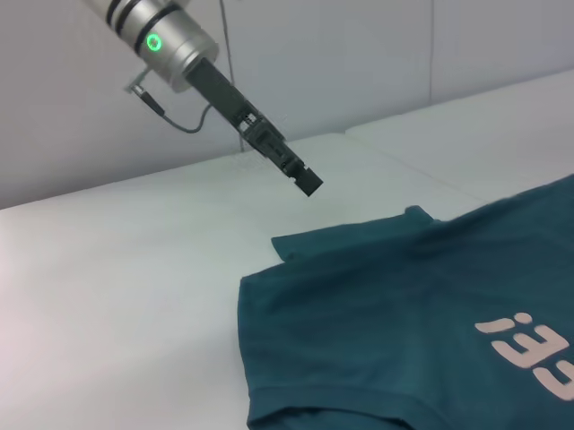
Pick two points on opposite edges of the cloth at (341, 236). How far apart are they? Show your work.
Actual size ≈ 18.8 cm
Endpoints: (277, 251), (430, 216)
Apparent size = √((430 − 277)² + (251 − 216)²) = 157 px
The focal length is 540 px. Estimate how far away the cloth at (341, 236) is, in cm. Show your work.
Distance from the camera = focal length × actual size ÷ apparent size = 540 × 18.8 ÷ 157 = 64.7 cm
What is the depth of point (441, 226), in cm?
61.7
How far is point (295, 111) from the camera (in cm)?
96.0
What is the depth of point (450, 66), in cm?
104.9
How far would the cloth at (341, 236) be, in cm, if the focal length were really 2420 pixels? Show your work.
Distance from the camera = focal length × actual size ÷ apparent size = 2420 × 18.8 ÷ 157 = 289.8 cm
